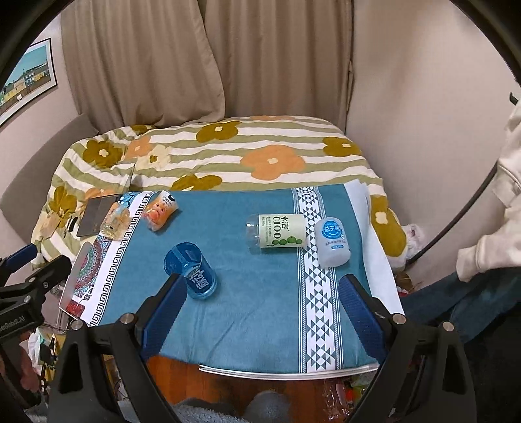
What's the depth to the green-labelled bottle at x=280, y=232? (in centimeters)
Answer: Depth: 34.6 centimeters.
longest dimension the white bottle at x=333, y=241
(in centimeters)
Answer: Maybe 9.0 centimeters.
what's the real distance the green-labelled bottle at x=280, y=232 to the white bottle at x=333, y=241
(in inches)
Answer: Roughly 3.6 inches.
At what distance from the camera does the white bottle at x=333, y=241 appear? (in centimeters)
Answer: The white bottle at x=333, y=241 sits about 32.3 centimeters away.
